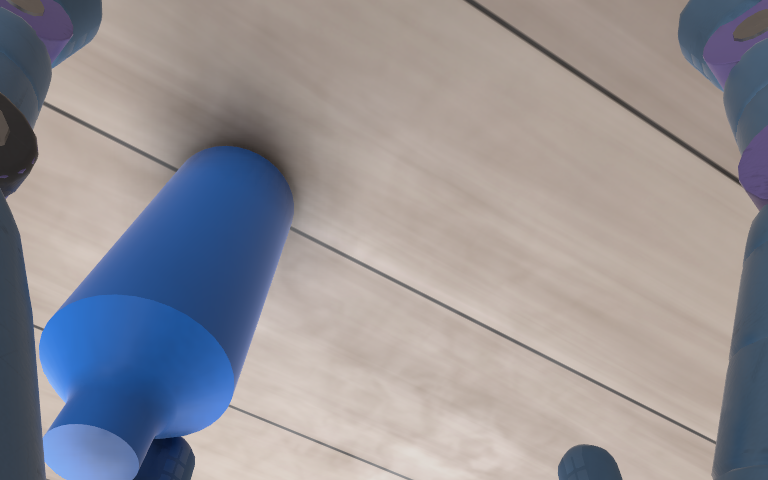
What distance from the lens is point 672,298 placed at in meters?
0.337

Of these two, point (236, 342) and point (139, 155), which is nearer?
point (236, 342)

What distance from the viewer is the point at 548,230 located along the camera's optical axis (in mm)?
315

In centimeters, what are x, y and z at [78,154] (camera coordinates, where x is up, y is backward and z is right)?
(4.5, -29.8, -16.2)

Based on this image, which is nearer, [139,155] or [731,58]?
[731,58]

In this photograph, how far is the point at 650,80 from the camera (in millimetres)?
273

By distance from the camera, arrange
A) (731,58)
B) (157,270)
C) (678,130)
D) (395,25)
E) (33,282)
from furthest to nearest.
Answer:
(33,282) > (678,130) > (395,25) > (157,270) > (731,58)

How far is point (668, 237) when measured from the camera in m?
0.316

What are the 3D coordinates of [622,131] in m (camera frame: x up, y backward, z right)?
(0.055, -0.286, 0.122)

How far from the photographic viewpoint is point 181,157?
298 mm

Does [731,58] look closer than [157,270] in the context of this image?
Yes

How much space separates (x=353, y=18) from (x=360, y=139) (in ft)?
0.194

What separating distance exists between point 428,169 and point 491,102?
0.047 meters

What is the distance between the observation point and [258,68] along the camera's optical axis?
0.273 metres

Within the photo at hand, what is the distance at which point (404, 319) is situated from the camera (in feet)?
1.145

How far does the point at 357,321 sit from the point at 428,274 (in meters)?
0.056

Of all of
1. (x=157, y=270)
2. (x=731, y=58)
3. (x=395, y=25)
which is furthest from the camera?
(x=395, y=25)

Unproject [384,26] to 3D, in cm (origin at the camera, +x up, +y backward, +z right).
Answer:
(10.0, -26.2, 0.0)

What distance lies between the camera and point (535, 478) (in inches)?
16.63

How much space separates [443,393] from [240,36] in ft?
0.837

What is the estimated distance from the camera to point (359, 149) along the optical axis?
0.962 ft

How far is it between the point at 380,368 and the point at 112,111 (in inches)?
8.65

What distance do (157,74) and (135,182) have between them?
6.3 cm
